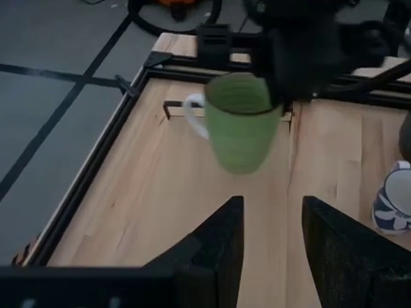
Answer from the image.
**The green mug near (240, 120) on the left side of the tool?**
yes

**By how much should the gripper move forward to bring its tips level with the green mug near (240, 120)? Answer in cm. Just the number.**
20.1

